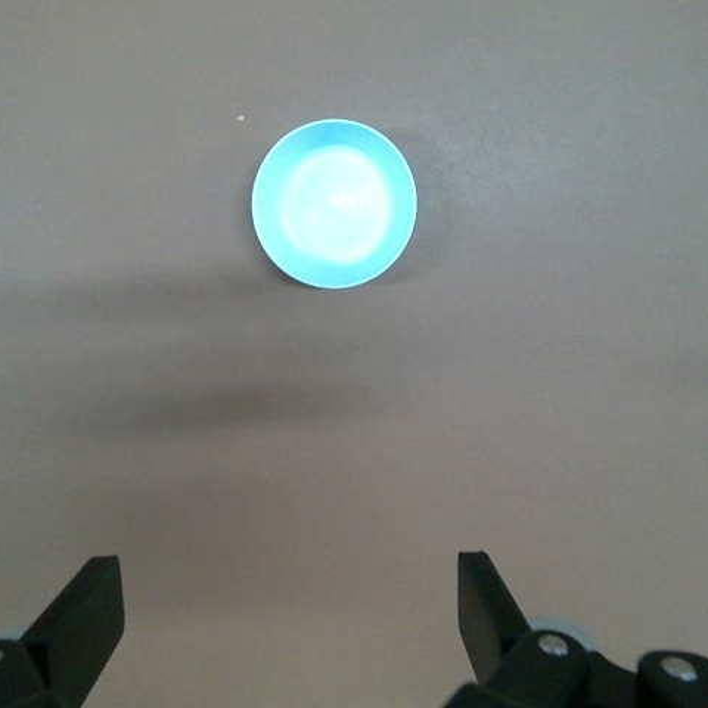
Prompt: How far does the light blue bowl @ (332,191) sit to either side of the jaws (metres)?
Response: 0.017 to the right

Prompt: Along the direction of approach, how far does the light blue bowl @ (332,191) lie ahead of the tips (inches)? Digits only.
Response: 11.9

